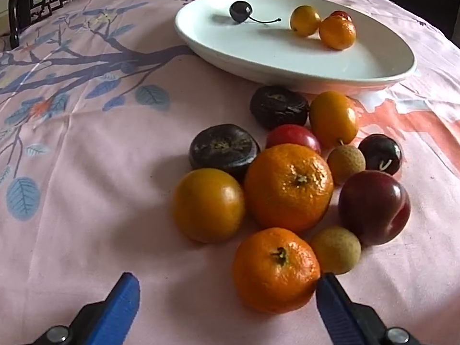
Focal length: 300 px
From this photo, how wide is the small orange? Report lengths in m.
about 0.037 meters
